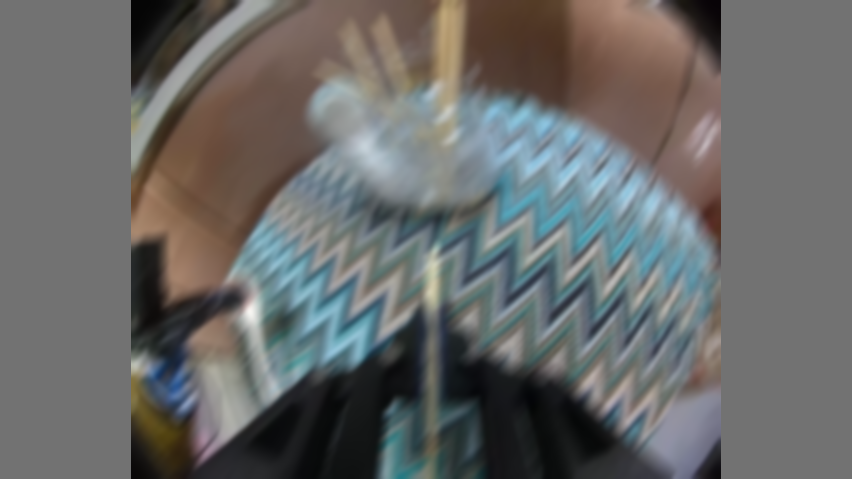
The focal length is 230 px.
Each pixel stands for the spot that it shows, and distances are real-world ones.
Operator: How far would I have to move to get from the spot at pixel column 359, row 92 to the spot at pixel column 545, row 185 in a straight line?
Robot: 20.6 centimeters.
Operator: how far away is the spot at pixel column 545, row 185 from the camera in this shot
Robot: 21.6 centimeters.
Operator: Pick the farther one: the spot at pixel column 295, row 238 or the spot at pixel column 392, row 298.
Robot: The spot at pixel column 295, row 238.
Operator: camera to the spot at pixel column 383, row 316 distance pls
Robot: 20.2 centimeters.
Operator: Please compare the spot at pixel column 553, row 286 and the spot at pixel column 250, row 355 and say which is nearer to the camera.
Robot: The spot at pixel column 553, row 286.
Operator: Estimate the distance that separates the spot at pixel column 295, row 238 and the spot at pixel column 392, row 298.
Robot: 18.1 centimeters.
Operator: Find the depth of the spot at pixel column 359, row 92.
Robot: 15.6 centimeters.
